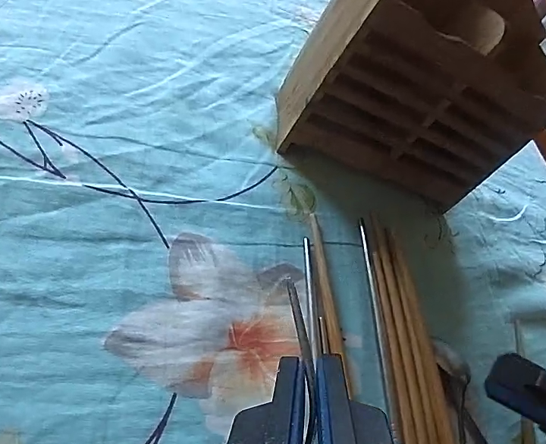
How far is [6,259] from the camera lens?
0.539ft

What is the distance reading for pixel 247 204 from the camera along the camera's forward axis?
241 millimetres

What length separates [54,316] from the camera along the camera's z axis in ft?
0.533

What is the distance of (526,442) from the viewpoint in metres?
0.234

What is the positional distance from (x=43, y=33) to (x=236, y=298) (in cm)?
19.7

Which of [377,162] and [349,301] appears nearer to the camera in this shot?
[349,301]

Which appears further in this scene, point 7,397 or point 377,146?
point 377,146

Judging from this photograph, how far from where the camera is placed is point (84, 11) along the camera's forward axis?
0.271 m

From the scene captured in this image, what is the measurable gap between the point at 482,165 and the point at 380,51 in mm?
115

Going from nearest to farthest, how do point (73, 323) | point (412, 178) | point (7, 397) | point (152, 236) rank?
point (7, 397), point (73, 323), point (152, 236), point (412, 178)

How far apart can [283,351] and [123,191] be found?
4.04 inches

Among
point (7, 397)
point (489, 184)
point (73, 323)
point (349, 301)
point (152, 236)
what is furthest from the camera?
point (489, 184)

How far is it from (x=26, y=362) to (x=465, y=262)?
0.274 metres

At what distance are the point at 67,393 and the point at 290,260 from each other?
0.125m

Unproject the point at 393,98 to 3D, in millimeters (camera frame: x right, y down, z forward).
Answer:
(66, -69, 248)

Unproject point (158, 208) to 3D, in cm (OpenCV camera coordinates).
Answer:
(-5.3, -0.7, 21.4)

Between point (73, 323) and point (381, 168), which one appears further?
point (381, 168)

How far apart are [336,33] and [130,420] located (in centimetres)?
21.3

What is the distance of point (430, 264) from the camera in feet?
0.933

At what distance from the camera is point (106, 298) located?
177 millimetres

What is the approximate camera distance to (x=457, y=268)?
296mm

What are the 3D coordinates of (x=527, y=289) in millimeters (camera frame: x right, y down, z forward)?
(199, 51, 326)

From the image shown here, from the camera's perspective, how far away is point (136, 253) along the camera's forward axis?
0.641 feet
